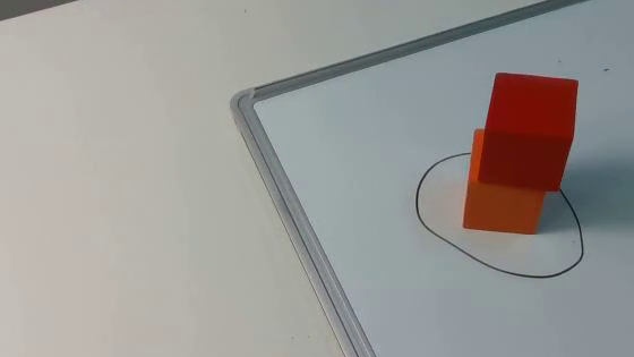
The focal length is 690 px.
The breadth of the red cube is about 4.9 cm.
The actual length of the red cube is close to 6.9 cm.
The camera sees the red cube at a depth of 41.0 cm.
